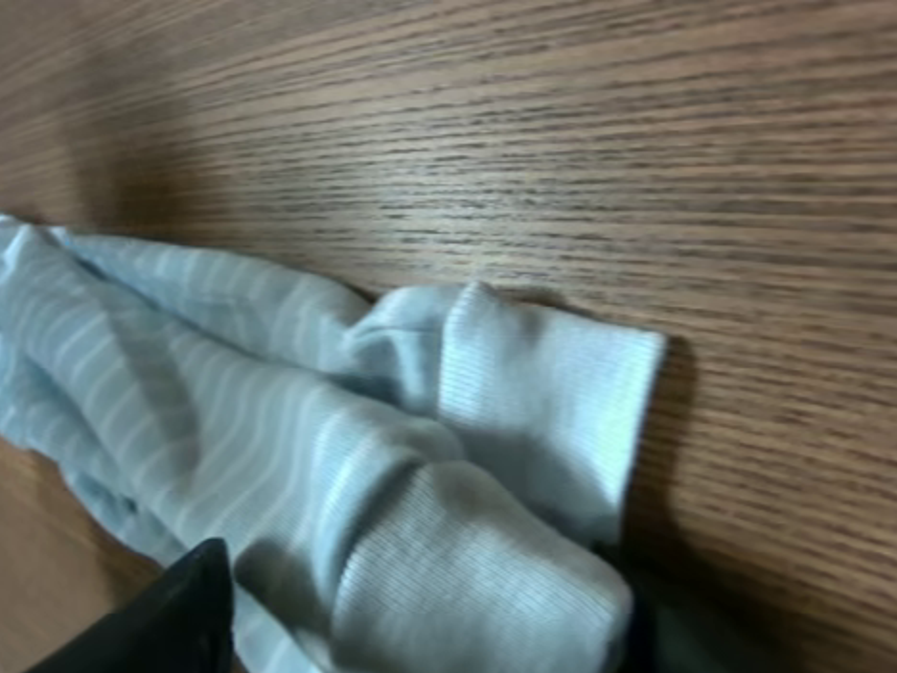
[INFO] gripper tip distance to the cloth near [391, 440] (centimetres): 2.1
